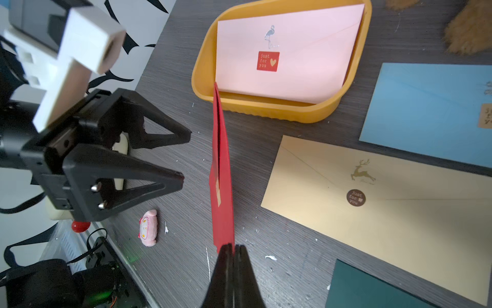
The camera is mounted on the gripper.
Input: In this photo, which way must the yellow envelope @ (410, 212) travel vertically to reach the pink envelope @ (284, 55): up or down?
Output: up
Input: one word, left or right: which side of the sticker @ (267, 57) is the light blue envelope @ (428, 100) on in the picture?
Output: right
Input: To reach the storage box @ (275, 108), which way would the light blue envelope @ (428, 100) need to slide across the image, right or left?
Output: left
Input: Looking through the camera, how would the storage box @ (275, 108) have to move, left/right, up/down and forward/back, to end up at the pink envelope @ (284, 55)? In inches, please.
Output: 0.8 inches right / 3.2 inches up / 1.1 inches forward
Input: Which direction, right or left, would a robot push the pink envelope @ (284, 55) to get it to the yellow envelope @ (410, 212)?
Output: right
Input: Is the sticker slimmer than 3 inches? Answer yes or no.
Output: yes
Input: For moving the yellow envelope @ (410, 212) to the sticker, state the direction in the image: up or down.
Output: up
